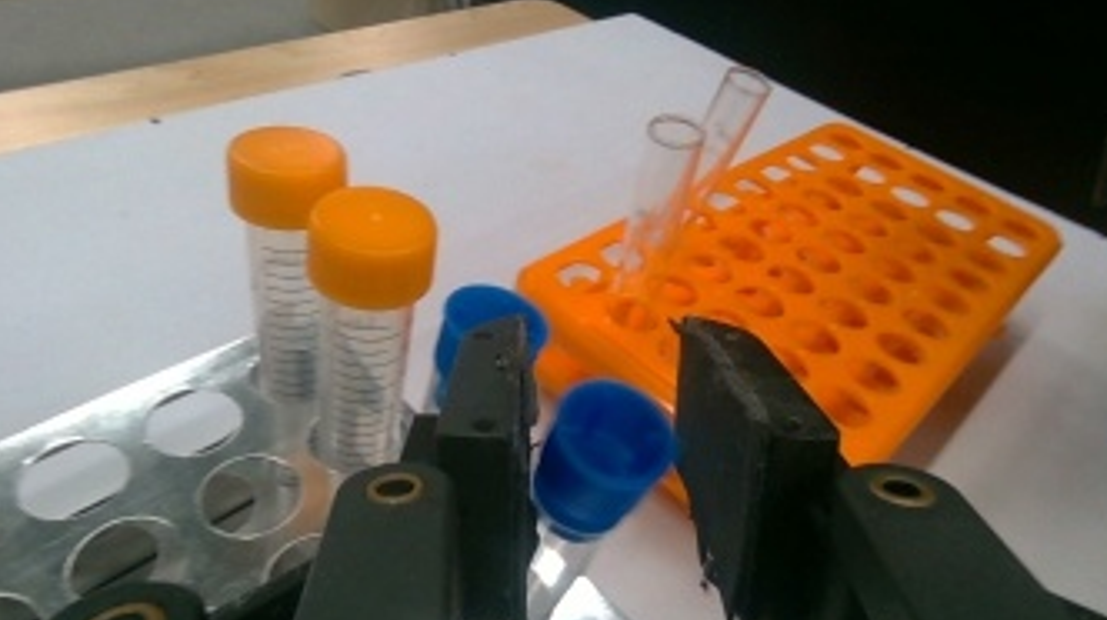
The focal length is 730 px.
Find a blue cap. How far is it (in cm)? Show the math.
Pixel: (611, 445)
Edge pixels: (542, 516), (646, 399)
Size in pixels = √((646 - 542)² + (516 - 399)²) = 157 px
Real size ≈ 1.8 cm
Depth = focal length × real size / size in pixels = 730 × 1.8 / 157 = 8.4 cm
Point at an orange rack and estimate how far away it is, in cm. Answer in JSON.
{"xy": [845, 251], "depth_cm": 28.6}
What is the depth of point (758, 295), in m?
0.26
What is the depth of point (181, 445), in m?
0.14
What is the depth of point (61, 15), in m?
1.63
